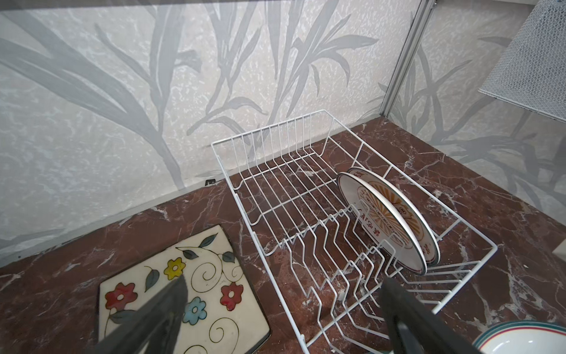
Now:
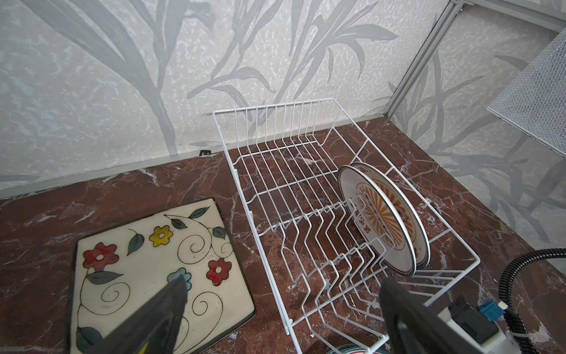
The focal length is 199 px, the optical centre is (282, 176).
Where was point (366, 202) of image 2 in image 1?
[369, 205]
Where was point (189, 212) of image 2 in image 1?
[198, 241]
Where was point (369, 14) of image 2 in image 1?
[345, 26]
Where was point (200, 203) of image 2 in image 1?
[208, 231]
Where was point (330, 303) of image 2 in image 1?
[347, 314]
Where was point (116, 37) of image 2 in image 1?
[118, 95]
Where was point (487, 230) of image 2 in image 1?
[508, 213]
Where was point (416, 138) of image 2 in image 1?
[416, 132]
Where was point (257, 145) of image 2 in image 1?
[258, 166]
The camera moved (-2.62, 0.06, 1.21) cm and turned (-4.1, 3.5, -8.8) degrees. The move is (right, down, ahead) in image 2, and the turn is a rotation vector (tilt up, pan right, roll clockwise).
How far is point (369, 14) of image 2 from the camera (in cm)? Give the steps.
In image 1: (345, 26)
Lens distortion: small, but non-square pixels can throw off triangulation
Depth by eye ≈ 49.8 cm
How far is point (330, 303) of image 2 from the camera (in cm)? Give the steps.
In image 1: (347, 314)
Lens distortion: small, but non-square pixels can throw off triangulation
Depth by eye ≈ 35.1 cm
